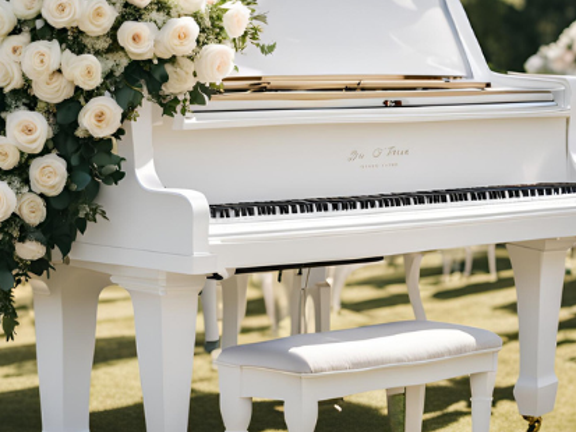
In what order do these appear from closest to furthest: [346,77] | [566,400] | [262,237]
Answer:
[262,237] → [346,77] → [566,400]

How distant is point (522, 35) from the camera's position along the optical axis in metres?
19.3

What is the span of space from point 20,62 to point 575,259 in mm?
5666

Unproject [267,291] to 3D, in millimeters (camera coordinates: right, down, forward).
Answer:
(-106, 383, 5760)

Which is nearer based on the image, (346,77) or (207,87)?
(207,87)

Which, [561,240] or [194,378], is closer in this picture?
[561,240]

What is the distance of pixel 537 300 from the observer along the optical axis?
3997 millimetres

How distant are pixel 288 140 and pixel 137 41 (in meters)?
0.56

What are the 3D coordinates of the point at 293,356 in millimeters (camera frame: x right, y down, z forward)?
(15, 366, 2991)

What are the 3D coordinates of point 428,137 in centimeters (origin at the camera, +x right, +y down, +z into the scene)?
(46, -26, 370)

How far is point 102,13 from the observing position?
303 centimetres

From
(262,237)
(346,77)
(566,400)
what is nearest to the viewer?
(262,237)

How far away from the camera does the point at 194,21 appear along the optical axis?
3.12 metres

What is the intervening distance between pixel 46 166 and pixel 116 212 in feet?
0.74

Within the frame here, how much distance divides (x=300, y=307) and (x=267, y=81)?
1201 mm

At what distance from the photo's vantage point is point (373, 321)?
20.3 ft

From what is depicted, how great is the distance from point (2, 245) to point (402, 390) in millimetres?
1328

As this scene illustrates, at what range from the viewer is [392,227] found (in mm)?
3348

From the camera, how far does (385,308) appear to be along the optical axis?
21.4 feet

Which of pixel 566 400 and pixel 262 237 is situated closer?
pixel 262 237

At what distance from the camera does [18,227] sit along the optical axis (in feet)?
10.4

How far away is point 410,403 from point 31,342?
272 centimetres

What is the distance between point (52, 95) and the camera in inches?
121
